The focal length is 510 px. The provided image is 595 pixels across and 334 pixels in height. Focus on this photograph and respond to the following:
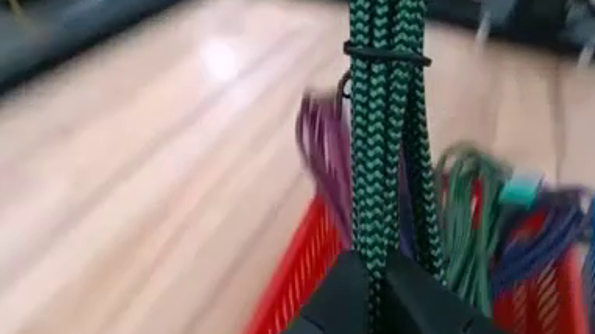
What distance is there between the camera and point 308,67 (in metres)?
0.455

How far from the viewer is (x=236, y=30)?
0.511 m

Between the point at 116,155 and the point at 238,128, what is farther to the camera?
the point at 238,128

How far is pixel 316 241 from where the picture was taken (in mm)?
213

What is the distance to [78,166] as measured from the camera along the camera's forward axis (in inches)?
12.67

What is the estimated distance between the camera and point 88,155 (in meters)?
0.331

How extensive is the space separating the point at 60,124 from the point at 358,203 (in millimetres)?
313

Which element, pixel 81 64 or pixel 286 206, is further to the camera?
pixel 81 64

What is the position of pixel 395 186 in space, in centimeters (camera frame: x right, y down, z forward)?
(2.0, 0.4, 9.9)

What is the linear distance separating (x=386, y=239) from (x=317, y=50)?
0.405m

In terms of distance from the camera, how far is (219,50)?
0.468 meters

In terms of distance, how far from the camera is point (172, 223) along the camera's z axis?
285mm

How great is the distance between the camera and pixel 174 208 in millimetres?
296

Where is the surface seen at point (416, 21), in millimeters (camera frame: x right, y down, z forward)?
(23, -28, 98)

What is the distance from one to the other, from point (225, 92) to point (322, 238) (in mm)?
221

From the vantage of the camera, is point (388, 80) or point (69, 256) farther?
point (69, 256)

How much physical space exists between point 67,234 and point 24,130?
11.4cm
